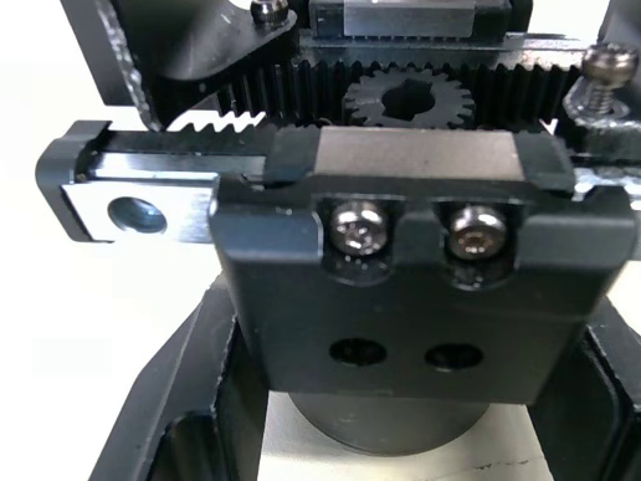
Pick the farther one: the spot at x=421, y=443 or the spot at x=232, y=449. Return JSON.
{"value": "spot at x=421, y=443"}
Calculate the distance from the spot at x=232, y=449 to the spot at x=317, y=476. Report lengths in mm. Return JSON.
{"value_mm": 41}
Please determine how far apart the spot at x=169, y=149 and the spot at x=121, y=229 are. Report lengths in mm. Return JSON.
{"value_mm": 12}
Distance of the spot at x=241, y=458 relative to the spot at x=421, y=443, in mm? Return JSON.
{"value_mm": 39}
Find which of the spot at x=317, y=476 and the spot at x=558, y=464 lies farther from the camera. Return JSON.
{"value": "spot at x=317, y=476"}
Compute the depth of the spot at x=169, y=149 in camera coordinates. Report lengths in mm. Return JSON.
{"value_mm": 61}
